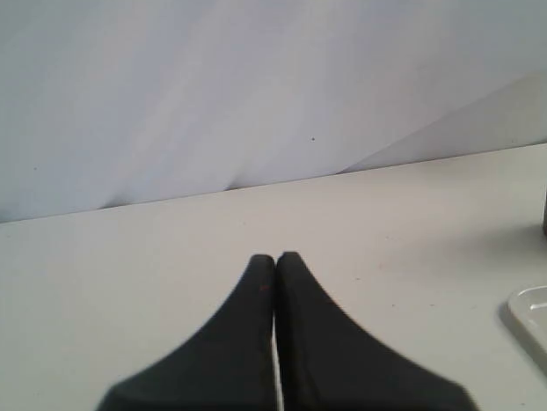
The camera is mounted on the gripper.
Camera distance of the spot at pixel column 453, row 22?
The camera is separated from the spot at pixel column 453, row 22 by 58.8 centimeters.
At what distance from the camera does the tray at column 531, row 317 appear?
By my estimate, the tray at column 531, row 317 is 35.2 centimeters from the camera.
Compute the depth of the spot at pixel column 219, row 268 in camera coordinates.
The spot at pixel column 219, row 268 sits 48.0 centimeters from the camera.
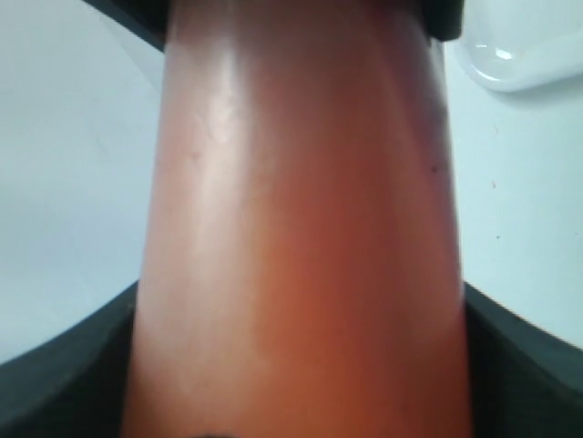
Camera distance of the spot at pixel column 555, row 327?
The camera is separated from the spot at pixel column 555, row 327 by 27.0 centimeters.
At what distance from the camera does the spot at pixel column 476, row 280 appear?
By my estimate, the spot at pixel column 476, row 280 is 31.0 centimeters from the camera.
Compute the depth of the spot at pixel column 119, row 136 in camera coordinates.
The spot at pixel column 119, row 136 sits 45.5 centimeters from the camera.
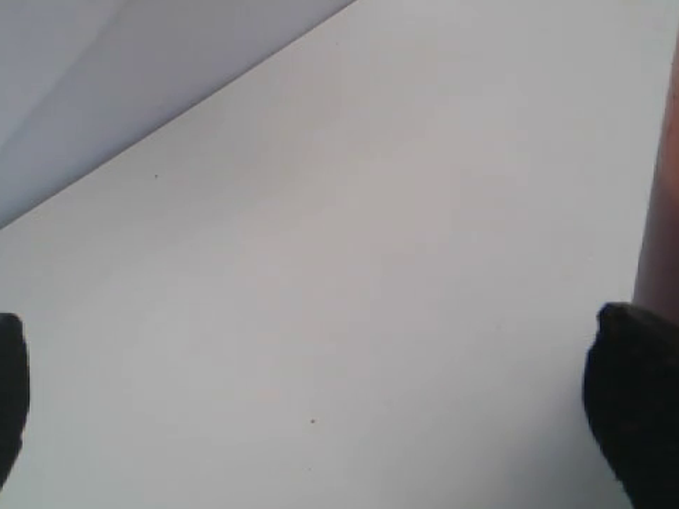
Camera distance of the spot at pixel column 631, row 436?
The camera is separated from the spot at pixel column 631, row 436 by 9.7 centimeters.
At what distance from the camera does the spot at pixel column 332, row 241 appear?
By my estimate, the spot at pixel column 332, row 241 is 27.9 centimeters from the camera.
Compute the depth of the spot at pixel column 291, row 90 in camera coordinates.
The spot at pixel column 291, row 90 sits 35.5 centimeters from the camera.
